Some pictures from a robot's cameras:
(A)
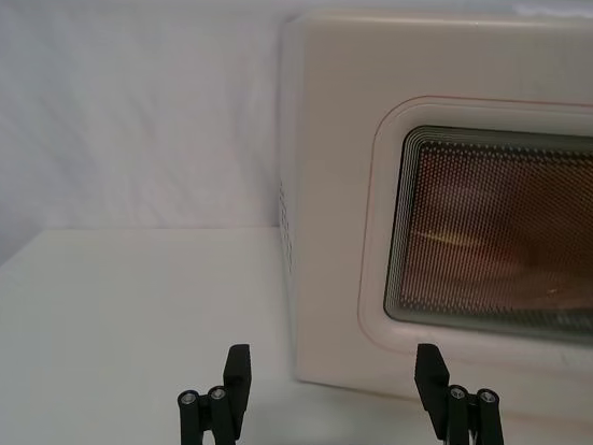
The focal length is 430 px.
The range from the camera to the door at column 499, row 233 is 0.27 meters.
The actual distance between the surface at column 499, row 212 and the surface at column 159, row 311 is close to 0.32 meters.
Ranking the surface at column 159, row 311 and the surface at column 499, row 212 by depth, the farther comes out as the surface at column 159, row 311.
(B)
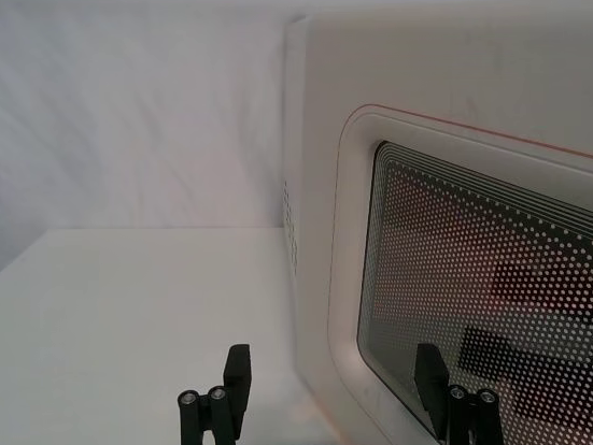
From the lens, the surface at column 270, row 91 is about 0.52 meters away.
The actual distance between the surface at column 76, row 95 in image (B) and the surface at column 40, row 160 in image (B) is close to 0.10 meters.
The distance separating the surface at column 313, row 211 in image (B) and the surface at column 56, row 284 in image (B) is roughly 0.33 meters.
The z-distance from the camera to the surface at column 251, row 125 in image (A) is 0.53 meters.
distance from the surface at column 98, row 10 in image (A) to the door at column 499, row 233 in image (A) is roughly 0.46 meters
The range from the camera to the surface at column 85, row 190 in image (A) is 0.55 meters.
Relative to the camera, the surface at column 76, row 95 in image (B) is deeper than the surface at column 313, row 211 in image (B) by 0.23 meters.
